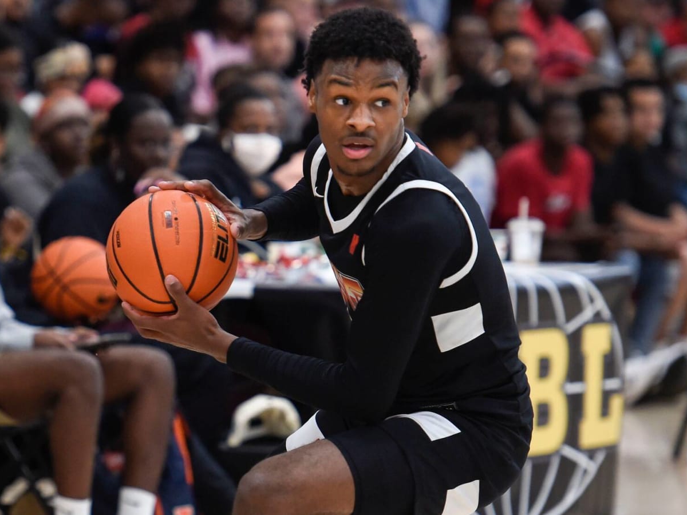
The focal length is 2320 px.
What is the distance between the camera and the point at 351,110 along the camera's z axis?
5110 millimetres

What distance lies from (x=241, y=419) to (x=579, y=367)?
1408 millimetres

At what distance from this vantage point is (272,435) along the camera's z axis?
9.62 m

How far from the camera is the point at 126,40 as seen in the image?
14.1m

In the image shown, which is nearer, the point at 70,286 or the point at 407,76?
the point at 407,76

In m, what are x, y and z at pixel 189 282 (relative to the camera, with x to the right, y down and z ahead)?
(-0.36, 0.06, 5.45)

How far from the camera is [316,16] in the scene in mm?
17225

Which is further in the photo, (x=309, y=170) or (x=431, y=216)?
(x=309, y=170)

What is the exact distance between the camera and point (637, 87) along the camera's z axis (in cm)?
1642

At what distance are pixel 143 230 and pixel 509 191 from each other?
8.89 meters

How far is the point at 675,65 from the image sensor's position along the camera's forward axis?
1941 cm

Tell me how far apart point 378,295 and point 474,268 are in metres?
0.34

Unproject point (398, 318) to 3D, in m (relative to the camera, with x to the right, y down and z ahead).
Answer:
(0.12, 0.13, 4.93)

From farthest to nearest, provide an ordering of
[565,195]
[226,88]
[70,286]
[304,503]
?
[565,195] → [226,88] → [70,286] → [304,503]

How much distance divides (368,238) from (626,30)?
15889mm

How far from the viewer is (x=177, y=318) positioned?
17.3 feet

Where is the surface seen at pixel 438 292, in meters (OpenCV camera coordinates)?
(0.21, 0.08, 5.20)

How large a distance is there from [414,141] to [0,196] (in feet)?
20.2

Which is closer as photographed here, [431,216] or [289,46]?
[431,216]

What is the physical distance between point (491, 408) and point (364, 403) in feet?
1.53

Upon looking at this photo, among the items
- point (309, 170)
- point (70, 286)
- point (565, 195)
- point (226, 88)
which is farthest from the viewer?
point (565, 195)

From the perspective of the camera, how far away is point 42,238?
9.83 metres

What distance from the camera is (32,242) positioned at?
10690mm
